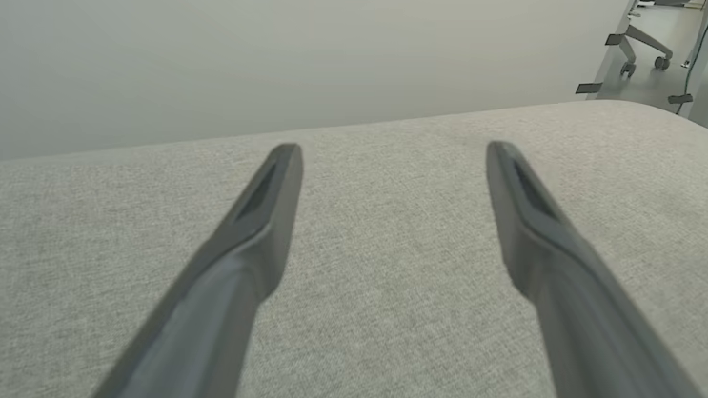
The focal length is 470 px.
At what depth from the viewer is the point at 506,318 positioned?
0.709 ft

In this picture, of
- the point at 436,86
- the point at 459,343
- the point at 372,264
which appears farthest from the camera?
the point at 436,86

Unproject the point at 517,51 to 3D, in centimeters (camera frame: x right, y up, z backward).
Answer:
(23.3, 20.8, -62.6)

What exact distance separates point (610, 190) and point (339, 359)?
0.845 feet

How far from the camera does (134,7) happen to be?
1.329ft

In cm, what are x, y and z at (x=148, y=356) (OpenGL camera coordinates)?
(-2.7, -2.1, -6.6)

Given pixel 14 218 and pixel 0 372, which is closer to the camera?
pixel 0 372

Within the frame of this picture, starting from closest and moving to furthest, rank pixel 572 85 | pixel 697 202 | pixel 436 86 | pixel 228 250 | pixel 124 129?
1. pixel 228 250
2. pixel 697 202
3. pixel 124 129
4. pixel 436 86
5. pixel 572 85

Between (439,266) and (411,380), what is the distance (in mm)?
66

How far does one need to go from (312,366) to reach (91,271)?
3.84 inches

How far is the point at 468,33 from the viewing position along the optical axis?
57.1 centimetres

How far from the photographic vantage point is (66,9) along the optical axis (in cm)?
38.6

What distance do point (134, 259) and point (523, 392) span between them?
16.7 centimetres

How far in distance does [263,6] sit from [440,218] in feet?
1.003

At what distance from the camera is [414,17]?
0.524m

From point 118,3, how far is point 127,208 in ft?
0.859

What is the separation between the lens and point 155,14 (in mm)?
416

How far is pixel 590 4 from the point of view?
0.627 meters

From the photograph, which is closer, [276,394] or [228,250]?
[228,250]

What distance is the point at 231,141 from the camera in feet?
1.027

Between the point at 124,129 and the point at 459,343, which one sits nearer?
the point at 459,343

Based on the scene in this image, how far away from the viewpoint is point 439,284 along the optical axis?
226 millimetres

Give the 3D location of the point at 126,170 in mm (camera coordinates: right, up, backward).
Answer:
(-125, 16, -260)
